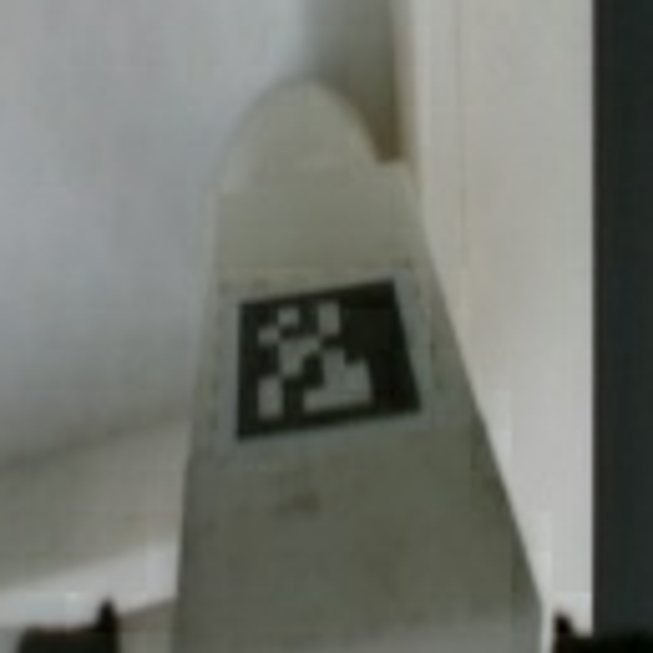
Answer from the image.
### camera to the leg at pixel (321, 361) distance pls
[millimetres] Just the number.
95

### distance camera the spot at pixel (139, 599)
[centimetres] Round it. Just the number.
15

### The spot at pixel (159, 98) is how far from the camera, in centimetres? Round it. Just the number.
15

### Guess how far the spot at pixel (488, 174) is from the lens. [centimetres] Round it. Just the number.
13

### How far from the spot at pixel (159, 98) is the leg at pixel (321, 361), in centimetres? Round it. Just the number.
7

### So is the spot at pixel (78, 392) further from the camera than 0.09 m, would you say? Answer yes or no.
yes

